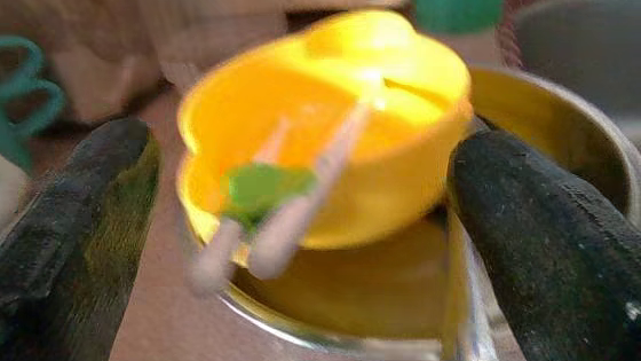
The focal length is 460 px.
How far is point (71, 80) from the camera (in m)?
0.271
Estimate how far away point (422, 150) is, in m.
0.142
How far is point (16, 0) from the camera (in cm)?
24.6
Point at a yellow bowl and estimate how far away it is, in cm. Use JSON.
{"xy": [306, 78], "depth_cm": 22.4}
